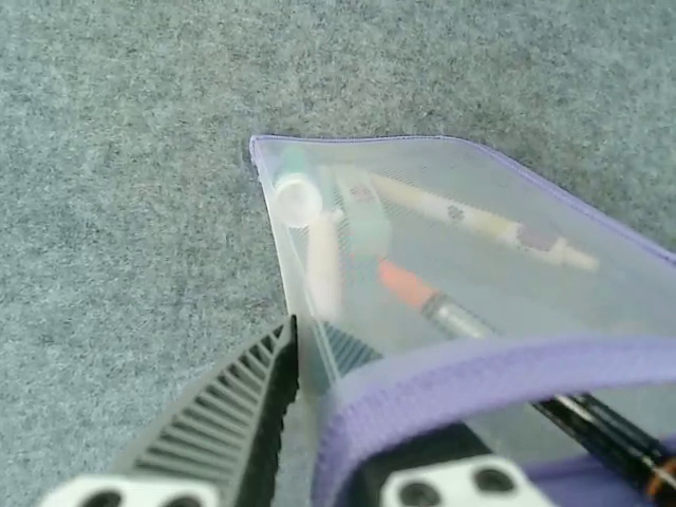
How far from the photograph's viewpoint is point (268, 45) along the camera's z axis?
0.274m

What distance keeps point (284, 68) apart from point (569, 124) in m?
0.171

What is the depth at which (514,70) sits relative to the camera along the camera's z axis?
0.285 m

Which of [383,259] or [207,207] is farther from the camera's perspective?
[207,207]

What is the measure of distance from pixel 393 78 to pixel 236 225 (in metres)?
0.125

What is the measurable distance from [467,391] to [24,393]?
0.252 meters

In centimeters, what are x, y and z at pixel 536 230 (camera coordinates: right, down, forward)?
(10.7, -1.2, 25.5)

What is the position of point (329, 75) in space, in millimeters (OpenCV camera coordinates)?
(-4, -103, 276)

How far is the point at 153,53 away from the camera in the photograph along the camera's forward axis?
26.9cm

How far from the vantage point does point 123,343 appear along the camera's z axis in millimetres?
256

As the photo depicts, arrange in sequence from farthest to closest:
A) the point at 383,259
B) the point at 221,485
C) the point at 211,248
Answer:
1. the point at 211,248
2. the point at 383,259
3. the point at 221,485

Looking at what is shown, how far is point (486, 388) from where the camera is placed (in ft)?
0.287

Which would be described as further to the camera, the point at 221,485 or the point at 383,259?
the point at 383,259

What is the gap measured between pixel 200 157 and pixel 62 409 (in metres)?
0.152

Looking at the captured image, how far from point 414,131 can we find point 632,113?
0.134 m

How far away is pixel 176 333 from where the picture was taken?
258mm

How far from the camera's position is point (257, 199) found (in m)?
0.267

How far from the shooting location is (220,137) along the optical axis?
0.878 ft

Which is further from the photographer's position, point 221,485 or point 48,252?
point 48,252

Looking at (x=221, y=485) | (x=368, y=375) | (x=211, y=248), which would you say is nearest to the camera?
(x=221, y=485)

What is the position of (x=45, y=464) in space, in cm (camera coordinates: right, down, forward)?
(-15.1, 11.0, 24.8)

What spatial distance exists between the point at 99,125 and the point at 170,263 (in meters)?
0.086

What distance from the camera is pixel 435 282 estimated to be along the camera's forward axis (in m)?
0.241
